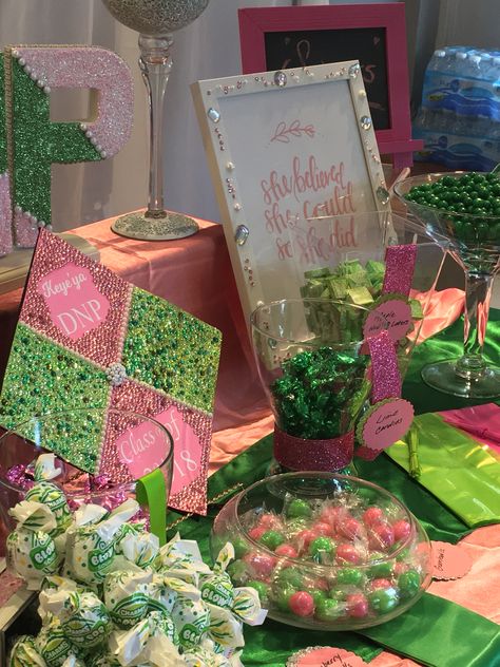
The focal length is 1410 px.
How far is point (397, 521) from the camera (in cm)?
124.0
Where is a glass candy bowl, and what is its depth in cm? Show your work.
Position in the image: (325, 550)
Edges: (215, 520), (430, 577)
Size in pixels = sqrt((430 - 215)^2 + (577 - 520)^2) = 222 px
Actual size: about 19.0 cm
Distance = focal length * actual size / size in pixels = 1410 * 19.0 / 222 = 120.7 cm
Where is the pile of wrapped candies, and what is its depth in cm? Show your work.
Position in the image: (121, 589)
Edges: (7, 540), (242, 642)
Size in pixels = sqrt((242 - 7)^2 + (642 - 540)^2) = 256 px
Actual size: about 17.3 cm
Distance = focal length * actual size / size in pixels = 1410 * 17.3 / 256 = 95.3 cm
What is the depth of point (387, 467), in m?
1.420
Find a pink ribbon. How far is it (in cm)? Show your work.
Position in the image: (313, 452)
Edges: (274, 450), (352, 454)
Size in pixels = sqrt((352 - 274)^2 + (454 - 450)^2) = 78 px
Actual size: about 7.4 cm
Distance = focal length * actual size / size in pixels = 1410 * 7.4 / 78 = 133.8 cm
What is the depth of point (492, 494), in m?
1.380
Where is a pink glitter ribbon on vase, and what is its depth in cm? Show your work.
Position in the image: (381, 379)
Edges: (371, 460), (386, 331)
Size in pixels = sqrt((386 - 371)^2 + (460 - 331)^2) = 130 px
Actual size: about 12.5 cm
Distance = focal length * actual size / size in pixels = 1410 * 12.5 / 130 = 135.6 cm
